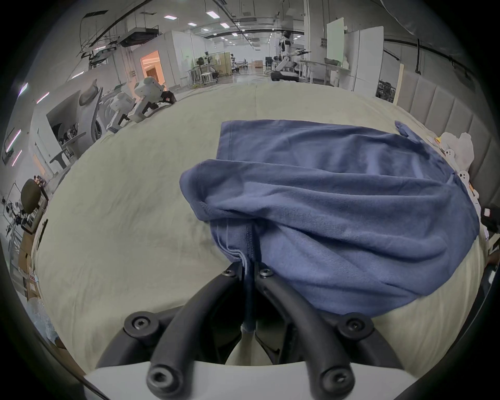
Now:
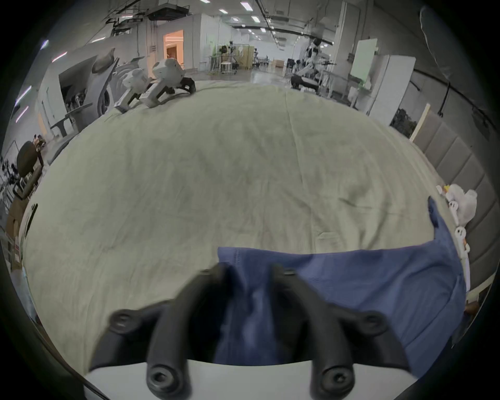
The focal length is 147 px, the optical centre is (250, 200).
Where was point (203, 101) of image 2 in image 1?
[182, 107]
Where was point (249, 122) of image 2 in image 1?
[219, 110]
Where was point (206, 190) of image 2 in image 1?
[179, 157]
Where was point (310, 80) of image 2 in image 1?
[290, 73]
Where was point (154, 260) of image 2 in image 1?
[137, 209]
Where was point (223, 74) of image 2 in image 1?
[205, 85]
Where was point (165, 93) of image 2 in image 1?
[149, 108]
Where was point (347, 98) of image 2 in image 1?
[329, 83]
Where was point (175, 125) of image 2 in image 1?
[159, 127]
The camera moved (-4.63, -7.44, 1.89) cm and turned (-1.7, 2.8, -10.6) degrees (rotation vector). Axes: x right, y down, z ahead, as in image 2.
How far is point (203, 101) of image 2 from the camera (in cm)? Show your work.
In image 1: (182, 107)
Lens distortion: too large to triangulate
Depth ≈ 37.2 cm
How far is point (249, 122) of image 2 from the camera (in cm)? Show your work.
In image 1: (219, 110)
Lens distortion: too large to triangulate
Depth ≈ 28.5 cm
